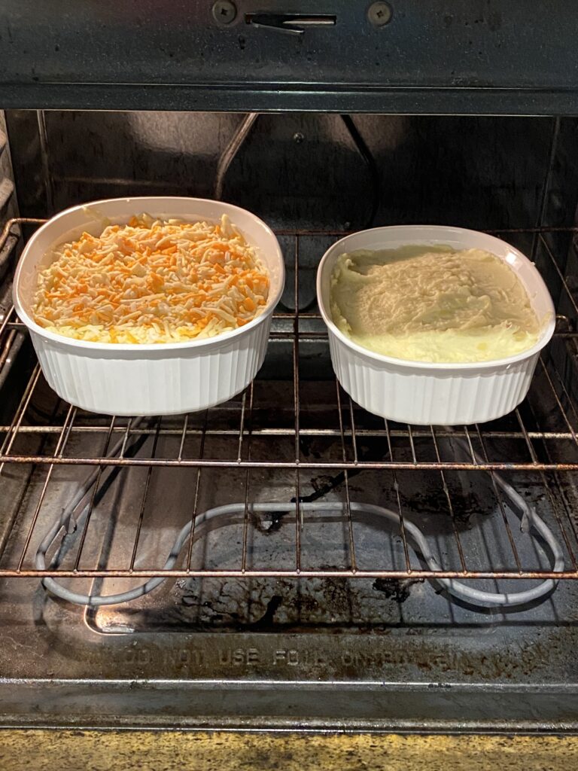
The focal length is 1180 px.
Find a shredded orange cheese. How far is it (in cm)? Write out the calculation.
Position in the image: (151, 284)
Edge pixels: (38, 293), (266, 272)
Span in the image = √((266 − 38)² + (293 − 272)²) = 229 px
Real span ≈ 17.9 cm
Depth = focal length × real span ÷ span in the image = 1180 × 17.9 ÷ 229 = 92.2 cm
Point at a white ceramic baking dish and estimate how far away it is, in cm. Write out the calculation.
Position in the image: (148, 363)
Edge pixels: (16, 310), (268, 335)
Span in the image = √((268 − 16)² + (335 − 310)²) = 253 px
Real span ≈ 19.0 cm
Depth = focal length × real span ÷ span in the image = 1180 × 19.0 ÷ 253 = 88.6 cm
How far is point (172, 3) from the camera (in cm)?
69.5
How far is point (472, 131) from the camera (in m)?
1.026
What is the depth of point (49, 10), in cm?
69.2
